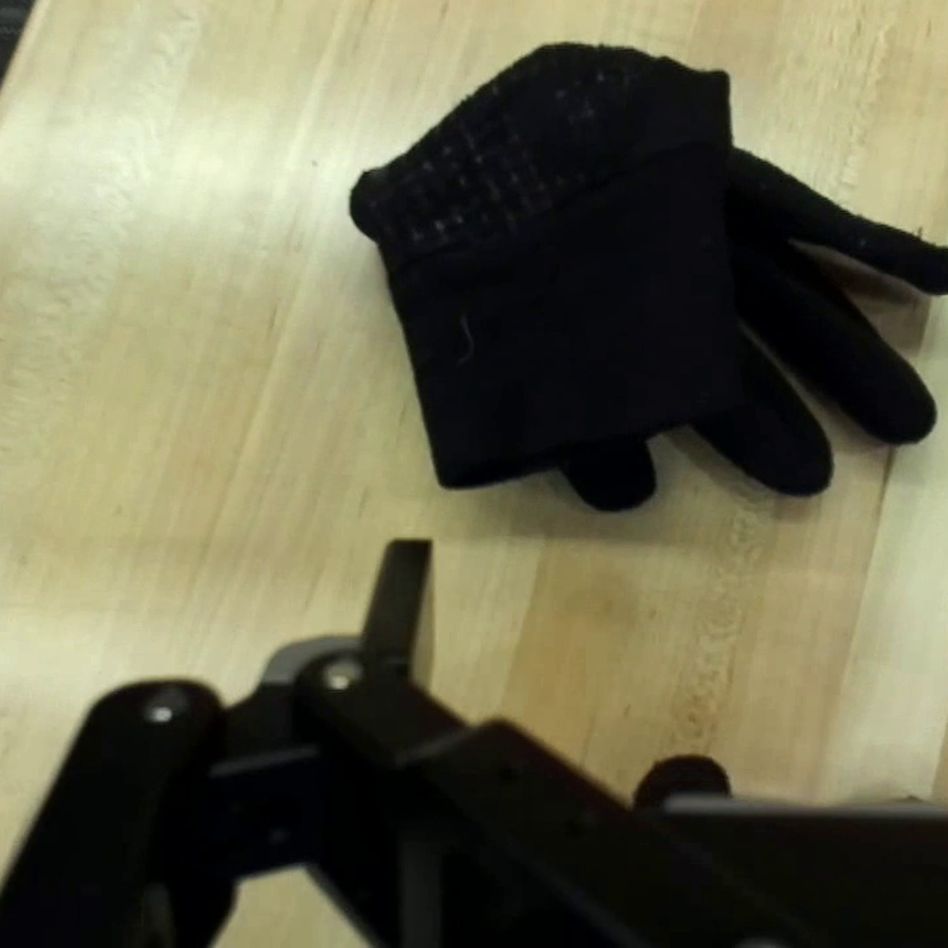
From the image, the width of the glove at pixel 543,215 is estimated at 0.080 meters.
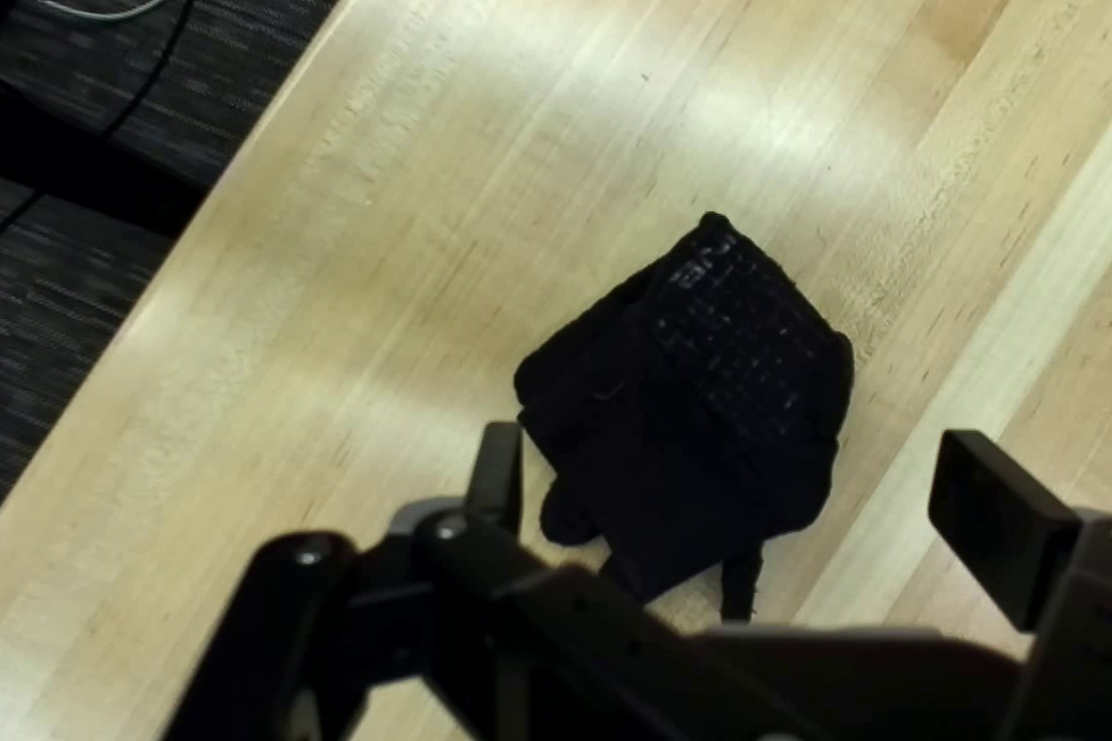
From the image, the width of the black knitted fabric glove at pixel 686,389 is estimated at 0.103 meters.
